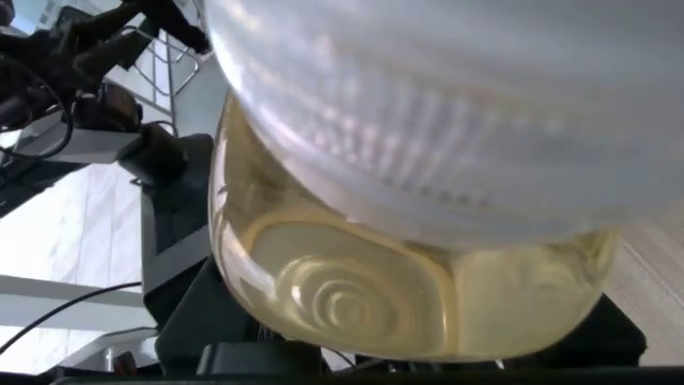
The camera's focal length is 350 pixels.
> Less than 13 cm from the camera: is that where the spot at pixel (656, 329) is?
No
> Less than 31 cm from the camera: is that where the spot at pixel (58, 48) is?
No
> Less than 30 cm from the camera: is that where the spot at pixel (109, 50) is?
No
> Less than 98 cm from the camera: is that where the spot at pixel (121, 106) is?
Yes
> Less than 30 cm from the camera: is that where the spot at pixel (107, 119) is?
No
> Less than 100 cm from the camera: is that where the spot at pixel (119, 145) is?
Yes
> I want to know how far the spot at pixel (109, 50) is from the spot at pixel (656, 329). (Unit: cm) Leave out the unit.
62.9
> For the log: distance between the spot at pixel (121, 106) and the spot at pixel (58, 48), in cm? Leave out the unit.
12.5
